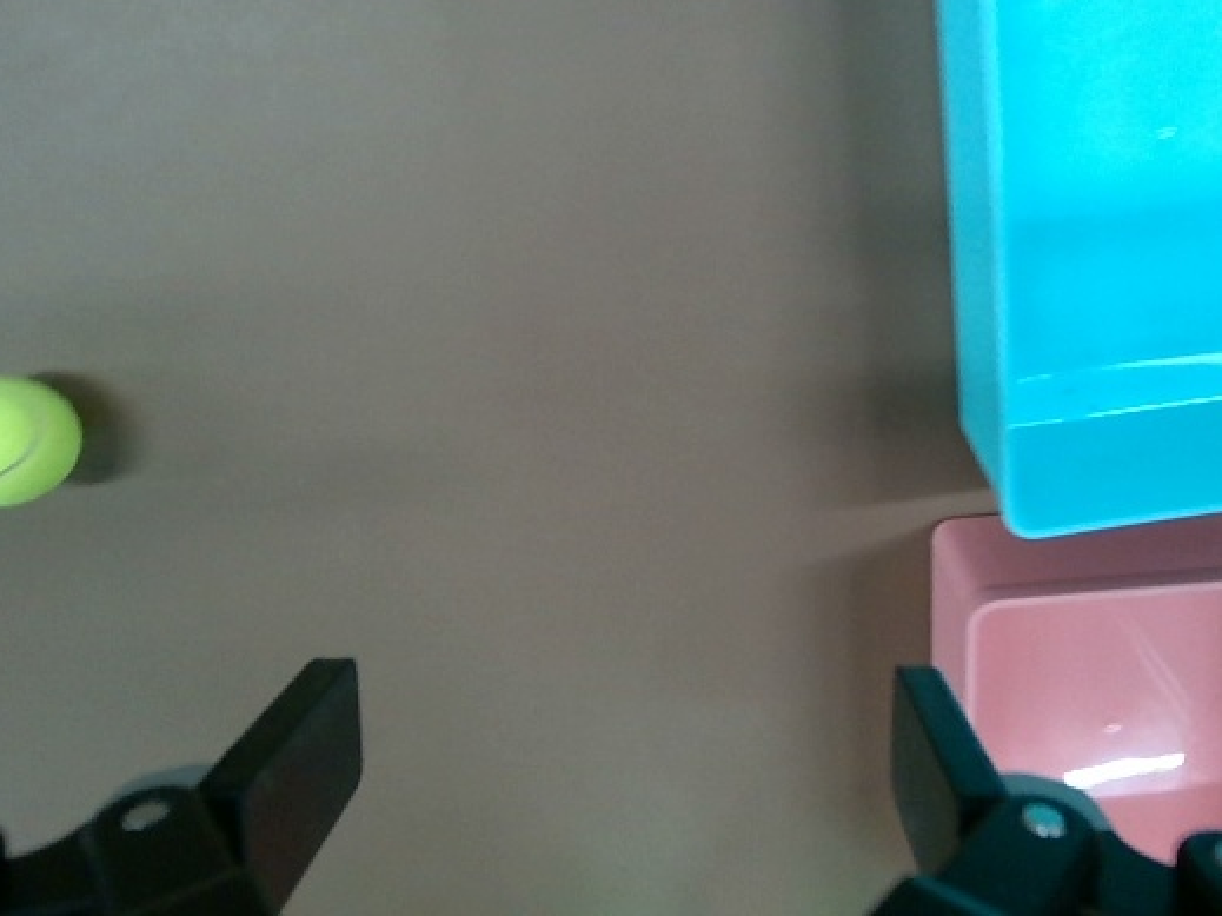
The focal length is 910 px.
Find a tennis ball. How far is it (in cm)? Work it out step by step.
Location: (5, 432)
Edges: (8, 377), (8, 505)
Size in pixels = 505 - 377 = 128 px
Real size ~ 6.4 cm
Depth = focal length * real size / size in pixels = 910 * 6.4 / 128 = 45.5 cm
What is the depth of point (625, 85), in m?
0.451
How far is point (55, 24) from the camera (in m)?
0.438
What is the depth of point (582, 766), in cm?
56.8
